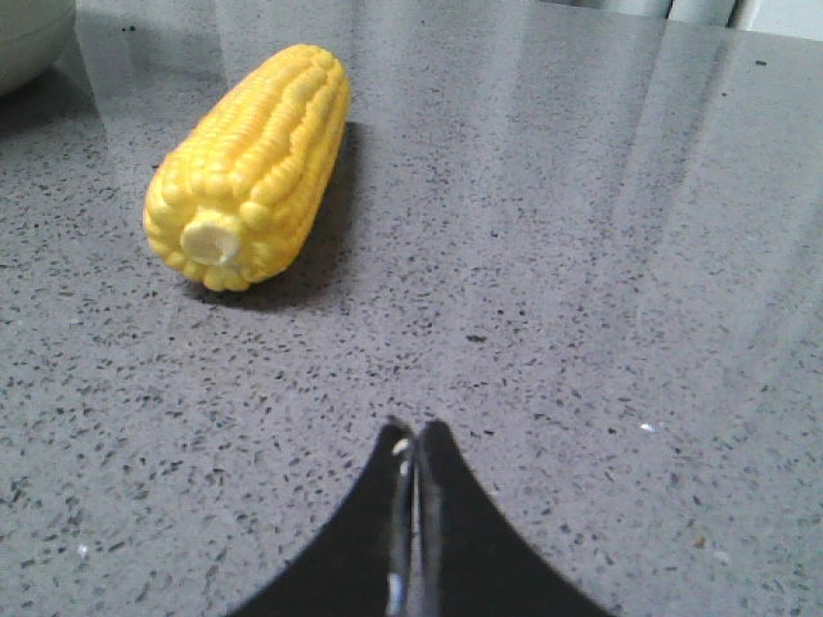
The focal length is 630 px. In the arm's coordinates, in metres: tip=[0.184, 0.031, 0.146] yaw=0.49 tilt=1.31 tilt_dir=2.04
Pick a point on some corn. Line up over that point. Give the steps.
Corn: at (233, 198)
Where the gripper would land: (410, 578)
Gap right in the picture ~ -0.052 m
Gap up in the picture ~ 0.088 m
Picture right, in the arm's axes = (cos(yaw), sin(yaw)) = (cos(0.49), sin(0.49)) = (0.882, 0.471)
Picture up, in the arm's axes = (-sin(yaw), cos(yaw)) = (-0.471, 0.882)
Move = gap right * picture right + gap up * picture up = -0.052 * (0.882, 0.471) + 0.088 * (-0.471, 0.882) = (-0.087, 0.053) m
Goal = tip + move = (0.184, 0.031) + (-0.087, 0.053) = (0.097, 0.084) m
Length of the move = sqrt((-0.087)**2 + 0.053**2) = 0.102 m
Lined up before moving (within 0.02 m)? 0.102 >= 0.02, so no
